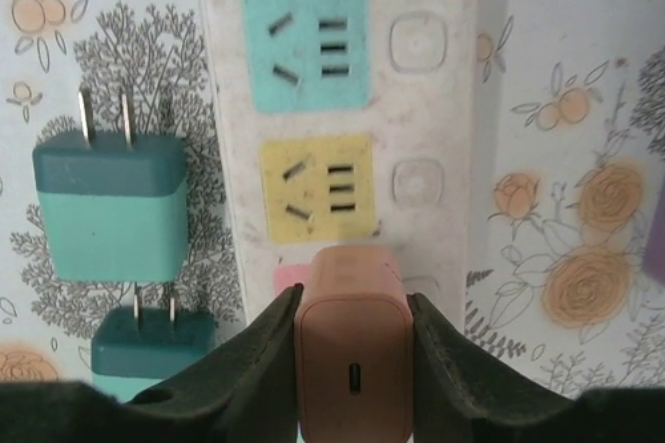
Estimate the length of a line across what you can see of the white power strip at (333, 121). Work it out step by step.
Real size ≈ 7.5 cm
Edges: (217, 121), (470, 121)
Size in the image = 470 - 217 = 253 px
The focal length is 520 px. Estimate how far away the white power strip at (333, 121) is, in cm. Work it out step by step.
Distance = focal length * real size / size in the image = 520 * 7.5 / 253 = 15.4 cm
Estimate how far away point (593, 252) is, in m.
0.218
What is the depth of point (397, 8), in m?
0.144
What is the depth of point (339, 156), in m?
0.159
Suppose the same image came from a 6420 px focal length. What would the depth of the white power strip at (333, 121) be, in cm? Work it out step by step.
Distance = focal length * real size / size in the image = 6420 * 7.5 / 253 = 190.3 cm
